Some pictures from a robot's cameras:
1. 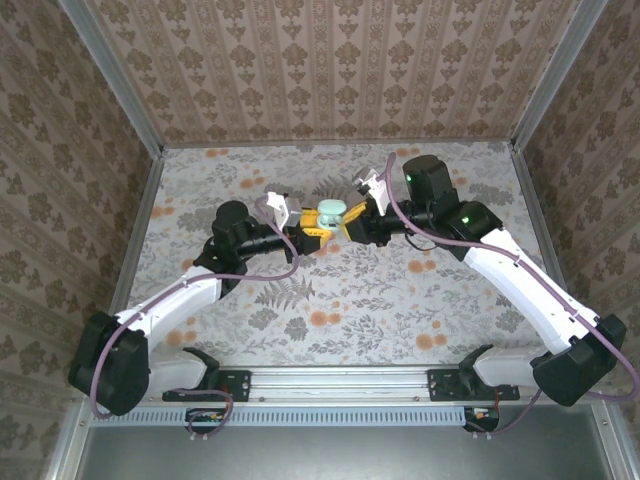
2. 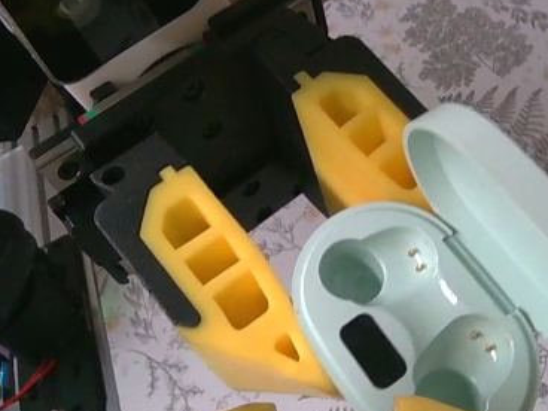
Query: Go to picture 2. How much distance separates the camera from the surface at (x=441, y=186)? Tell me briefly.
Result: The depth is 127 millimeters.
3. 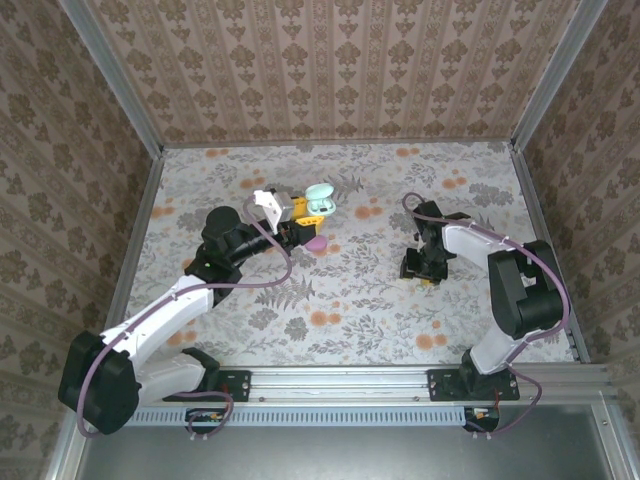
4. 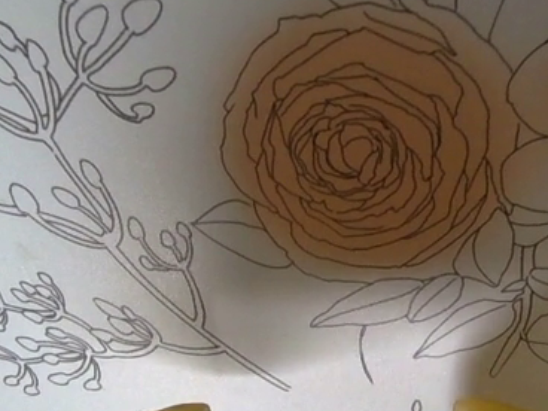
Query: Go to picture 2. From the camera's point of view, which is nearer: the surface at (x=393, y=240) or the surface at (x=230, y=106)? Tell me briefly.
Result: The closer one is the surface at (x=393, y=240).
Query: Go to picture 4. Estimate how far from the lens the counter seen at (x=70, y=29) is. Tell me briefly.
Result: 80 millimeters from the camera.
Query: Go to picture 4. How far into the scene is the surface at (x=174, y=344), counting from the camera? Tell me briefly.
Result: Its depth is about 103 millimeters.
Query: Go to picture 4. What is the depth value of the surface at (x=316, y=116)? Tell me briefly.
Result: It's 78 millimeters away.
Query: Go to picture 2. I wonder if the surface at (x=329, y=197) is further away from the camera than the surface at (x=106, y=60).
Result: Yes.
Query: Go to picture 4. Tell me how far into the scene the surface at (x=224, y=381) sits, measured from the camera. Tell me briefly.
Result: Looks like 104 millimeters.
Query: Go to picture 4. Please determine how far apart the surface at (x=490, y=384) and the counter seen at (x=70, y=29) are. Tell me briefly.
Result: Straight line: 82 millimeters.
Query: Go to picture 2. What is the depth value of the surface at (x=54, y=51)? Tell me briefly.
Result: Close to 123 millimeters.
